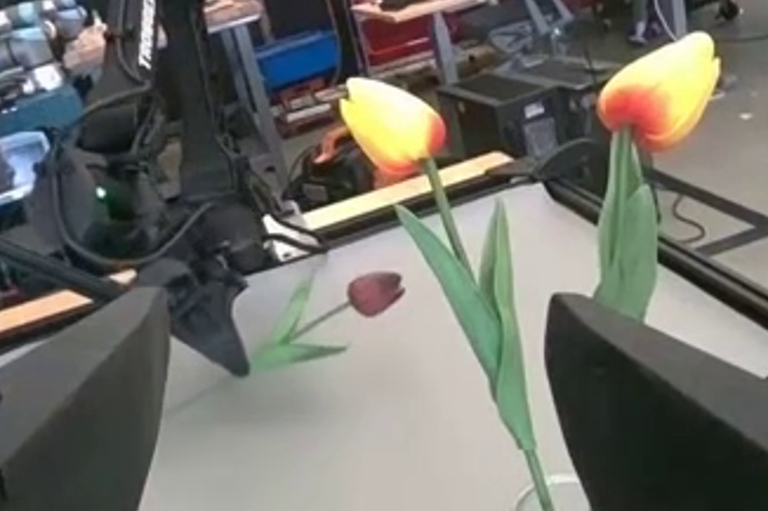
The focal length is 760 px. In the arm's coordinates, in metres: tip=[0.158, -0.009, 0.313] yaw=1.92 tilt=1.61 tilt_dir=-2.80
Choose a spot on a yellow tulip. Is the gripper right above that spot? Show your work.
Yellow tulip: pixel (653, 100)
Where the gripper would land: below the image
Error right in the image: about 0.108 m
Error up in the image: about 0.161 m
Image right, in the arm's axes = (cos(yaw), sin(yaw)) = (cos(1.92), sin(1.92)) = (-0.342, 0.940)
Image up, in the arm's axes = (-sin(yaw), cos(yaw)) = (-0.940, -0.342)
Move = error right * image right + error up * image up = 0.108 * (-0.342, 0.940) + 0.161 * (-0.940, -0.342) = (-0.188, 0.046) m
Target = tip + move = (0.158, -0.009) + (-0.188, 0.046) = (-0.030, 0.037) m
Distance to move = sqrt((-0.188)^2 + 0.046^2) = 0.194 m
Lined up (within 0.02 m)? 0.194 >= 0.02, so no
